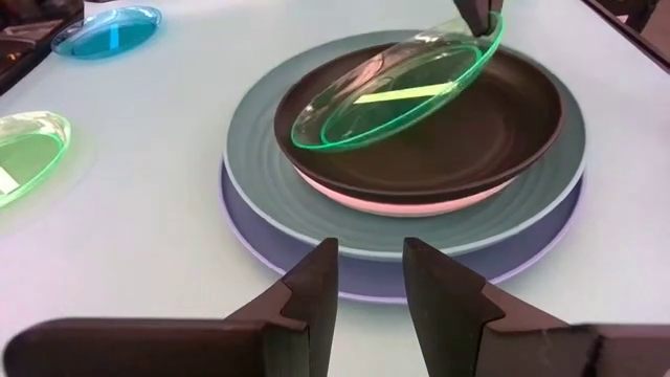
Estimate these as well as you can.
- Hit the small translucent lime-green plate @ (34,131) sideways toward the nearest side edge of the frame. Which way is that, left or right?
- left
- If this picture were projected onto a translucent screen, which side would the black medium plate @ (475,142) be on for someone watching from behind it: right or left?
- left
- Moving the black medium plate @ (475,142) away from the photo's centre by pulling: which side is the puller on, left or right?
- right
